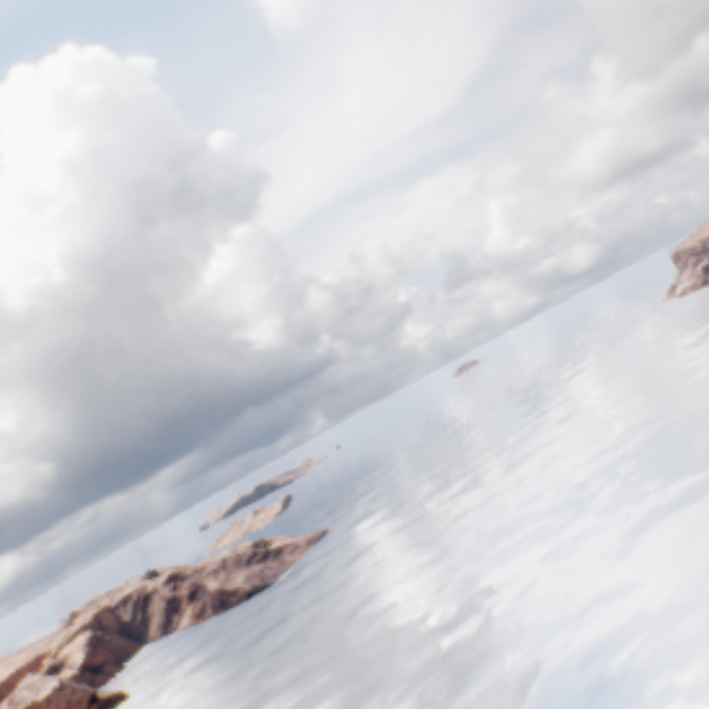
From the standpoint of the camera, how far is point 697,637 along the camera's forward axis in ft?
166

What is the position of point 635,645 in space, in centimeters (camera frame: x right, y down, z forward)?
(1931, 1968, 5420)

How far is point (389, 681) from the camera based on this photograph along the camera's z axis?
240 feet

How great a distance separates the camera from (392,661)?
255 ft

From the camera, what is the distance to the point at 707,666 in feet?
154

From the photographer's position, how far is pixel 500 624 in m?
70.9

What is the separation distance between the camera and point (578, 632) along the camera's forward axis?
61.0 m

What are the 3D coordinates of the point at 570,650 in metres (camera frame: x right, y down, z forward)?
(16.09, 21.52, 58.84)

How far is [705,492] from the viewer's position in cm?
7266

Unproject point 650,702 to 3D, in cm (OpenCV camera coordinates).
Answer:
(1765, 2040, 4693)

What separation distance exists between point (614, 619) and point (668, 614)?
197 inches

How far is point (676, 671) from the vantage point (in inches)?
1903

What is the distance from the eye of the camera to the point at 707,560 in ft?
196
